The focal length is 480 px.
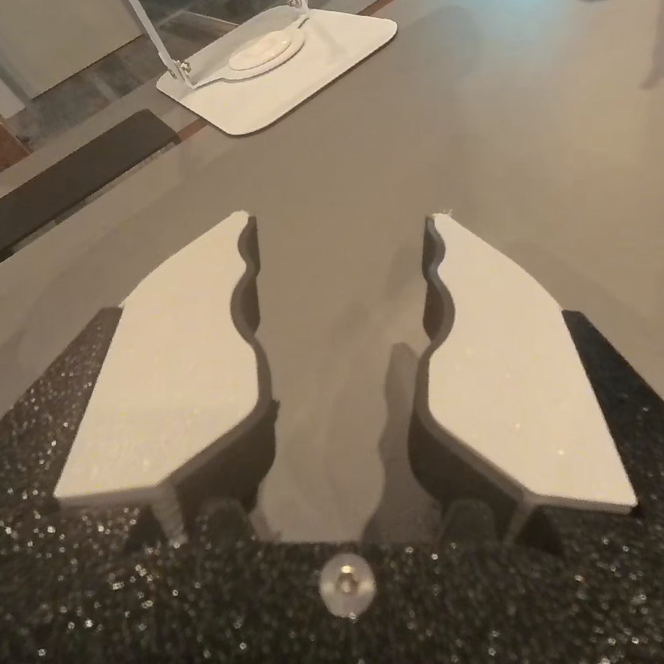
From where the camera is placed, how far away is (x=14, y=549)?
0.203ft

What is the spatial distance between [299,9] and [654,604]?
19.96 inches

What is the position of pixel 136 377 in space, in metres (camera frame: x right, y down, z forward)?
(-0.032, 0.006, 0.081)

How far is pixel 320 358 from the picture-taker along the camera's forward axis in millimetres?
205

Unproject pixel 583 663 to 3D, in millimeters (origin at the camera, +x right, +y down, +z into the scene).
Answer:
(23, 30, 50)

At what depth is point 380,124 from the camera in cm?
28.5

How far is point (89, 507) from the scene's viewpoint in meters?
0.066

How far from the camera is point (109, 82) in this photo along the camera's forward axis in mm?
2753

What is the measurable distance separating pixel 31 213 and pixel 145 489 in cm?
40.3

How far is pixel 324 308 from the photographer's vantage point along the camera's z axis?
0.717 ft

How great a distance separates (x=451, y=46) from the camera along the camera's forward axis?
311mm

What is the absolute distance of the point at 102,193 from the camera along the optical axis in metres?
0.365

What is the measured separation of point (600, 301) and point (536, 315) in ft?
0.336

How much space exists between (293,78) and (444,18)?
128mm

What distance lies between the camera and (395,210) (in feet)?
0.778

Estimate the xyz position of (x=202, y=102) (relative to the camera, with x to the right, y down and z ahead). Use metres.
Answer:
(-0.113, -0.201, 0.387)
